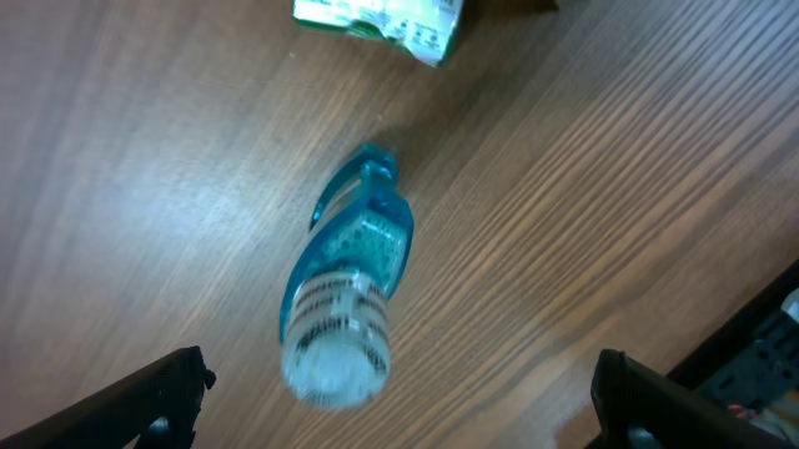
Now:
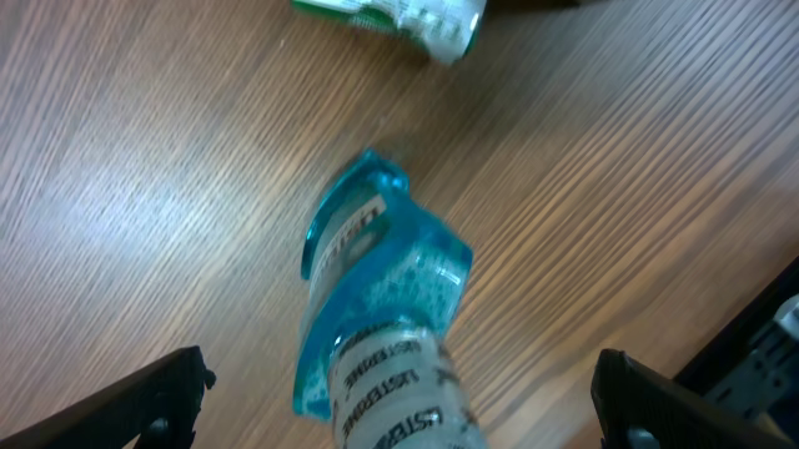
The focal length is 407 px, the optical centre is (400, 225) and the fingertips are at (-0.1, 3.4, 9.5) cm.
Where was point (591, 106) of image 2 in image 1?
[576, 98]
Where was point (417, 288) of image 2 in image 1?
[364, 245]
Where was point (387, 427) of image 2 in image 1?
[312, 325]
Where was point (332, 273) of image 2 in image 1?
[311, 238]
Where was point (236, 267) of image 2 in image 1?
[258, 244]
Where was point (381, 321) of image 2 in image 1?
[332, 267]
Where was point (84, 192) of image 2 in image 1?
[140, 179]
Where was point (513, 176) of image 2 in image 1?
[502, 165]
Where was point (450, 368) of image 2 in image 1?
[375, 297]
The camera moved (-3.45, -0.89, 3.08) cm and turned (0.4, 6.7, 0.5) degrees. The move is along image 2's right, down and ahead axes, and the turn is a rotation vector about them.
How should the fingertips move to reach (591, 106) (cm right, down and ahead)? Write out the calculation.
Same point in image 1: (576, 98)
Lens distortion: small
Corrected for the turn = (576, 98) rotated by (-0.4, -6.7, -0.5) degrees = (521, 105)
Shift in x = 521 - 591 = -70 px
Pixels from centre = 521 - 400 = 121 px
Depth = (focal length * move right - pixels from centre * move ahead) / shift = (407 * (-3.45) - 121 * 3.08) / (-70) = (-1404.15 - 372.68) / (-70) = -1776.83 / (-70) = 25.4 cm
Right of the camera: about 12.0 cm
Down from the camera: about -7.5 cm
From the fingertips = (right, down, depth) - fingertips = (12.0, -7.5, 25.4) - (-0.1, 3.4, 9.5) = (12.1, -10.9, 15.9) cm
Between the fingers? no
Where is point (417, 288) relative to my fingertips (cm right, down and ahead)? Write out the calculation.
Same point in image 1: (364, 245)
Lens distortion: small
Corrected for the turn = (364, 245) rotated by (-0.4, -6.7, -0.5) degrees = (315, 249)
Shift in x = 315 - 417 = -102 px
Pixels from centre = 315 - 400 = -85 px
Depth = (focal length * move right - pixels from centre * move ahead) / shift = (407 * (-3.45) - (-85) * 3.08) / (-102) = (-1404.15 - (-261.8)) / (-102) = -1142.35 / (-102) = 11.2 cm
Right of the camera = (x - centre x) * depth / focal length = (417 - 400) * 11.2 / 407 = 0.5 cm
Down from the camera = (y - centre y) * depth / focal length = (288 - 225) * 11.2 / 407 = 1.7 cm
From the fingertips = (right, down, depth) - fingertips = (0.5, 1.7, 11.2) - (-0.1, 3.4, 9.5) = (0.6, -1.7, 1.7) cm
Between the fingers? no
